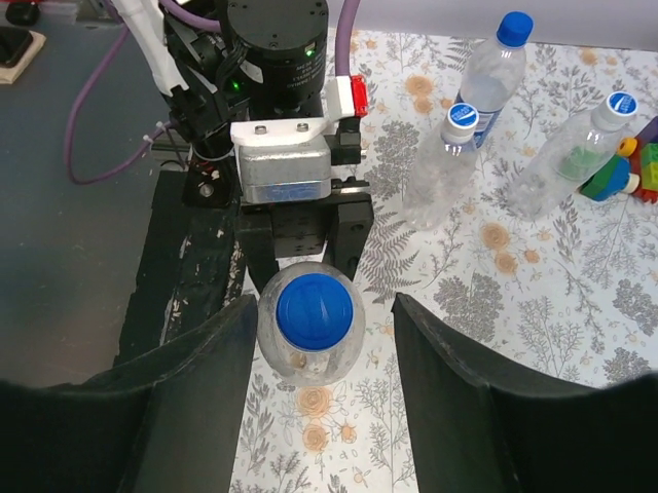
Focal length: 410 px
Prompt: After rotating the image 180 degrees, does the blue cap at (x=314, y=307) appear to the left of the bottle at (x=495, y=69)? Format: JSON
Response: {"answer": "no"}

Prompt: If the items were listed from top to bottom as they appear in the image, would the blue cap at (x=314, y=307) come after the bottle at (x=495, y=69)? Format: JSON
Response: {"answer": "yes"}

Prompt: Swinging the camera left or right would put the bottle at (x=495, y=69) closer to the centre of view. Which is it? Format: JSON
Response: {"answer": "right"}

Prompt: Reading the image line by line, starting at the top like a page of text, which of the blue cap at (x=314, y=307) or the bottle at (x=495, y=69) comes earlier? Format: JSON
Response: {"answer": "the bottle"}

